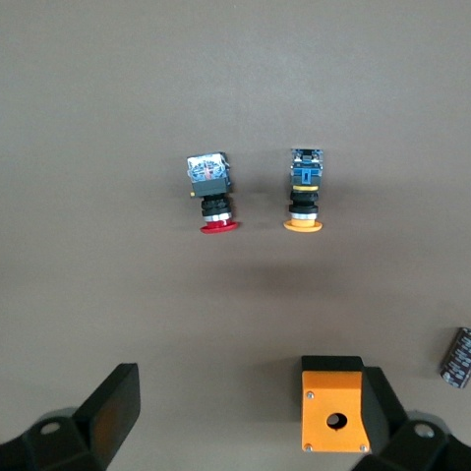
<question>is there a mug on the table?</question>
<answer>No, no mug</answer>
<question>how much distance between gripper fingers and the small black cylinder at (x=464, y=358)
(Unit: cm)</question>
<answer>34.2</answer>
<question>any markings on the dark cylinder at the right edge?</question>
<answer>Yes, it has pale printed lettering on its side.</answer>
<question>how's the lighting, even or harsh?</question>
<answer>Fairly even, soft shadows</answer>
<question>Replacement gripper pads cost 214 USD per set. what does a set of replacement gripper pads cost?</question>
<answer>A set costs 214 USD.</answer>
